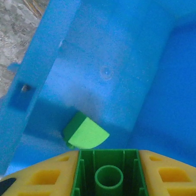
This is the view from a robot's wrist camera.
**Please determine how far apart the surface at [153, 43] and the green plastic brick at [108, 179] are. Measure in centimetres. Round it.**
I get 18 centimetres.

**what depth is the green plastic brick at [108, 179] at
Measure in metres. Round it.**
That's 0.08 metres.

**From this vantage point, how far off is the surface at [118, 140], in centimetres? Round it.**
Maybe 21 centimetres.

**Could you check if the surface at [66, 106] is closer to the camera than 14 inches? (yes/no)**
Yes.

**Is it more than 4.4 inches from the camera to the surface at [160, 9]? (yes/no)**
Yes.

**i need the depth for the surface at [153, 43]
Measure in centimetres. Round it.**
21 centimetres or so.

